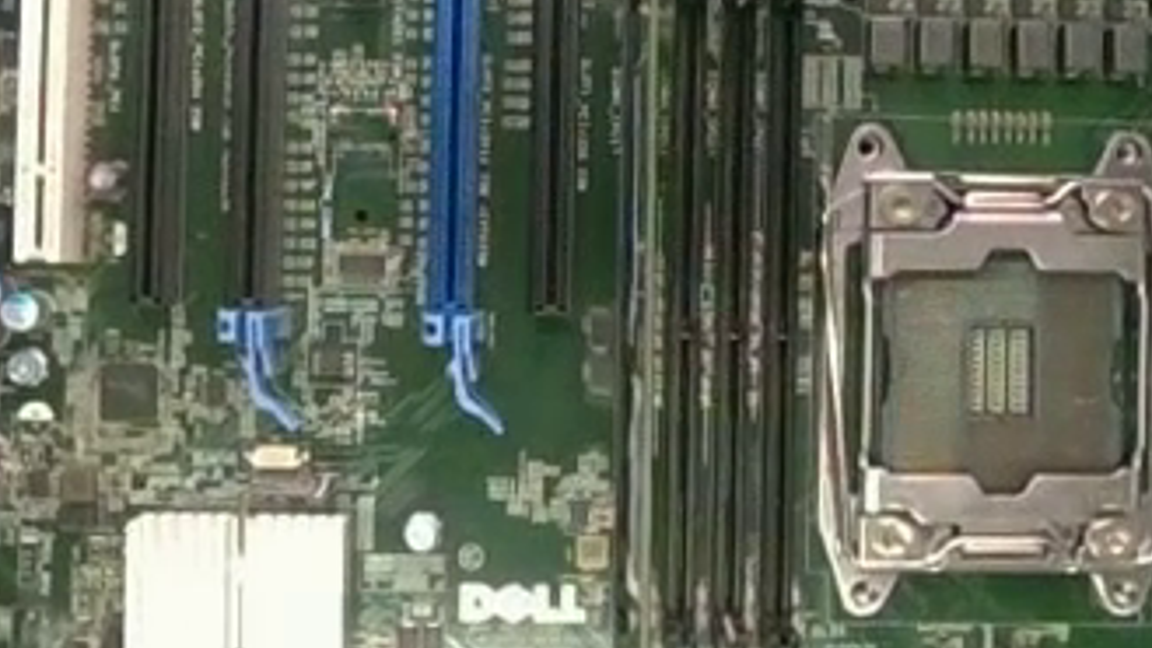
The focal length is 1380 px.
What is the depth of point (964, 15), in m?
0.296
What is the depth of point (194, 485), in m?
0.289
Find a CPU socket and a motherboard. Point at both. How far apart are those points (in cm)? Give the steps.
CPU socket: pixel (996, 401), depth: about 29.3 cm
Motherboard: pixel (670, 180), depth: about 29.3 cm
Gap in the image plane: about 8.4 cm
Depth gap = 29.3 - 29.3 = 0.0 cm
Straight-line distance = sqrt(gap in the image plane^2 + depth gap^2) = sqrt(8.4^2 + 0.0^2) = 8.4 cm
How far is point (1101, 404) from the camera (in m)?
0.294
